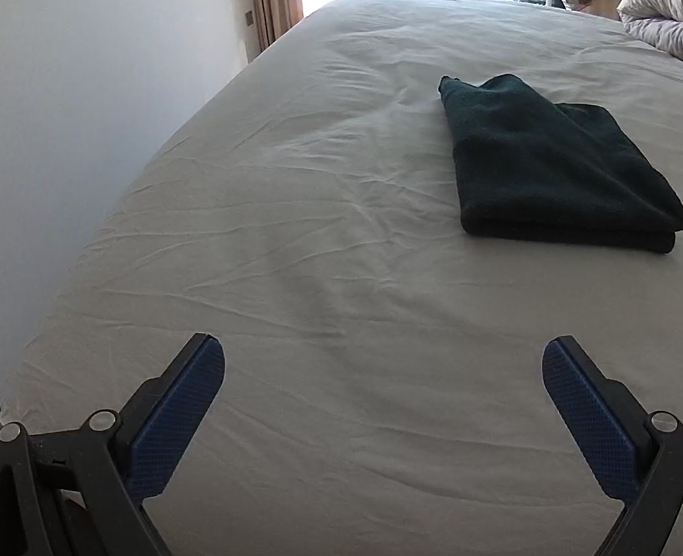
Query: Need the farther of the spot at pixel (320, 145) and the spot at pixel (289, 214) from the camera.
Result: the spot at pixel (320, 145)
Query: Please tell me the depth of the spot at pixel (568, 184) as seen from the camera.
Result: 28.2 cm
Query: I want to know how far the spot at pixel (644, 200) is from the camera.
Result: 26.5 cm
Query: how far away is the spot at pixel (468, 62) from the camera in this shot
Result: 52.9 cm
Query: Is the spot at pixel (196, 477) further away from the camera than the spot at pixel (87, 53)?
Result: no
